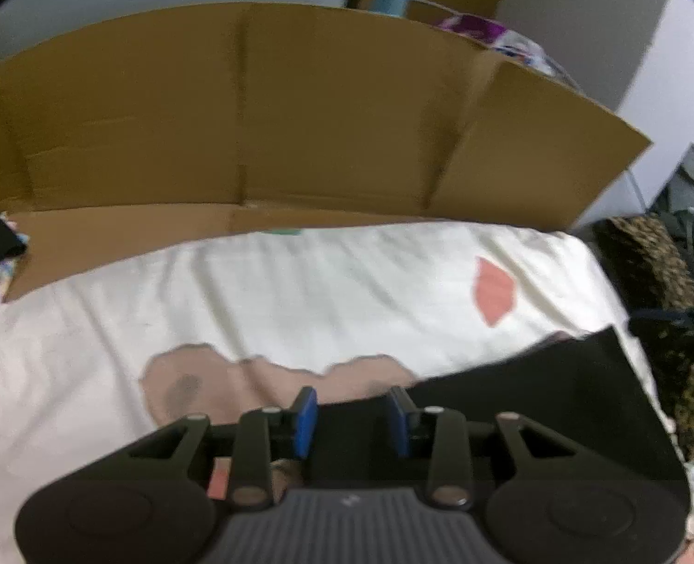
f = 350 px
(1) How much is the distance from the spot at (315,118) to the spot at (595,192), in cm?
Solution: About 33.6 cm.
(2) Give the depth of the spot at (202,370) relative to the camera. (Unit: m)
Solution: The spot at (202,370) sits about 0.201 m away.
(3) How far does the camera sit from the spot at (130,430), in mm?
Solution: 165 mm.
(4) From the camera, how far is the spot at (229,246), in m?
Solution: Roughly 0.274 m.
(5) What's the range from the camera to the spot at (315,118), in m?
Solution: It's about 0.283 m away.
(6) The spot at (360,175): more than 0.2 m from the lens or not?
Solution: yes
